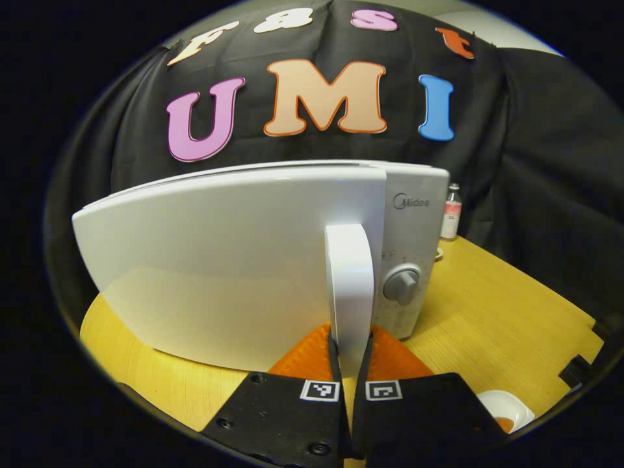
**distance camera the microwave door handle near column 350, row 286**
9 centimetres

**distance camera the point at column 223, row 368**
19 centimetres

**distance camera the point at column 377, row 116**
48 centimetres

